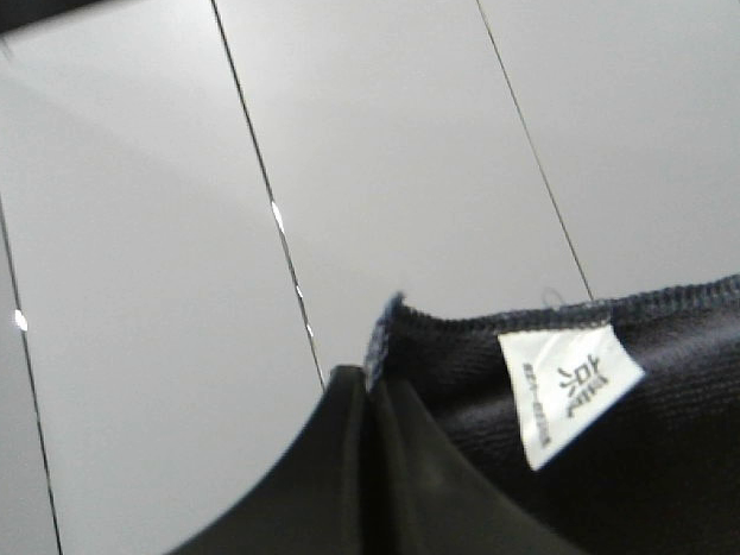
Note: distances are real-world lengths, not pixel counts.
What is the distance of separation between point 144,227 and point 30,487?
369 mm

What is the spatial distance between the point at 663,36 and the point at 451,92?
0.341 meters

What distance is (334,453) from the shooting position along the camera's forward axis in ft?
0.275

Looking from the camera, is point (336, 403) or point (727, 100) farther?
point (727, 100)

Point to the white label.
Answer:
(569, 393)

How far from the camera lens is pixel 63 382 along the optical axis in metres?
0.805

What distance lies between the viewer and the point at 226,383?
0.804 metres

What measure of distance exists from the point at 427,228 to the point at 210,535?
798 mm

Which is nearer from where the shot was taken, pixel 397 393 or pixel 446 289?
pixel 397 393

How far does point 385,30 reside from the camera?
35.45 inches

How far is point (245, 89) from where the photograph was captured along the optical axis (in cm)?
87.6

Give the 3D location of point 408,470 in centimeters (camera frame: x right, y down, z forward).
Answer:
(0.5, 2.6, 8.0)

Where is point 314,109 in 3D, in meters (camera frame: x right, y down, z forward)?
(-0.084, -0.253, 0.876)

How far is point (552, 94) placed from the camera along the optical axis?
0.887 m

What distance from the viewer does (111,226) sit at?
2.749ft

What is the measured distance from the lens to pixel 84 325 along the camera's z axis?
32.14 inches

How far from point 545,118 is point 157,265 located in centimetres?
61.0
